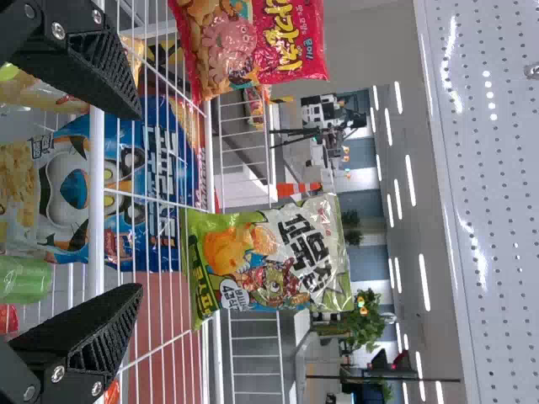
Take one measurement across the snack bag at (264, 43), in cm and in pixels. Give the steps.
Actual size: about 21.6 cm
Edge pixels: (185, 50), (322, 39)
Size in pixels = sqrt((322 - 185)^2 + (50 - 39)^2) = 137 px
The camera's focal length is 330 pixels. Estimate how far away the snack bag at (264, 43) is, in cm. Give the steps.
Depth = focal length * actual size / size in pixels = 330 * 21.6 / 137 = 52.0 cm
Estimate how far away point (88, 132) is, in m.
0.486
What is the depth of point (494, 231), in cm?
42.7
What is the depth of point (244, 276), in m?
0.422
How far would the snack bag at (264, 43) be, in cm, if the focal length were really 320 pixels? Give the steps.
Depth = focal length * actual size / size in pixels = 320 * 21.6 / 137 = 50.5 cm
